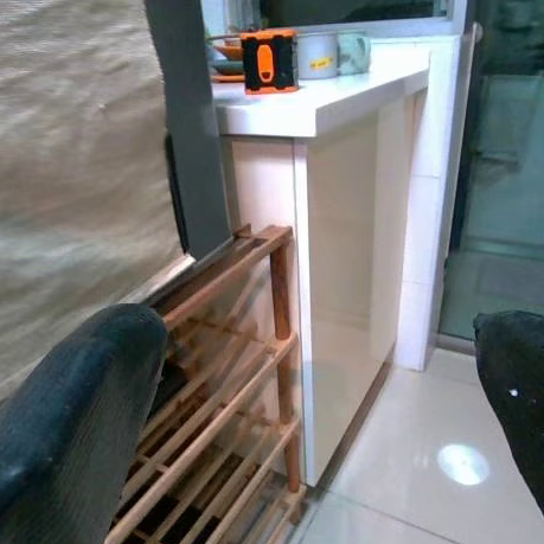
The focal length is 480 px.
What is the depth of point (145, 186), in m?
0.413
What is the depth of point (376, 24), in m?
1.006
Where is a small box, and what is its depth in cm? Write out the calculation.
Location: (270, 59)
Endpoints: (243, 62), (296, 59)
Span in pixels = √((296 − 243)² + (62 − 59)²) = 53 px
Physical span ≈ 7.9 cm
Depth = focal length × physical span / span in pixels = 480 × 7.9 / 53 = 71.5 cm
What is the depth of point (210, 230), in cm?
52.1
